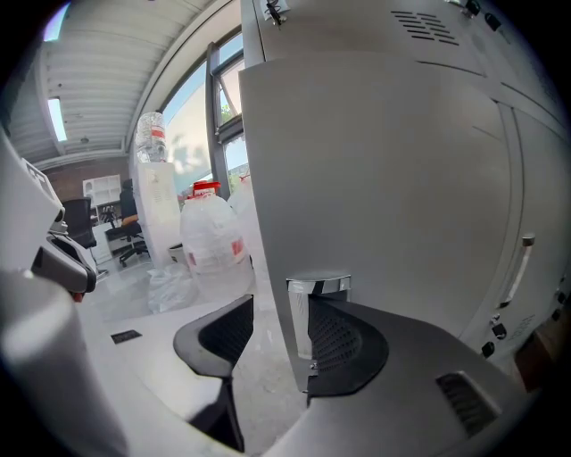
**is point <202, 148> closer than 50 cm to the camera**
No

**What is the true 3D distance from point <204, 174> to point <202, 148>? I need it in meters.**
0.285 m

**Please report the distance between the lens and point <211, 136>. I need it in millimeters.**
1010 mm

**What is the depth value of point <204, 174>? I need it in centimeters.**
127.1 cm

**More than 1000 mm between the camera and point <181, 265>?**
No

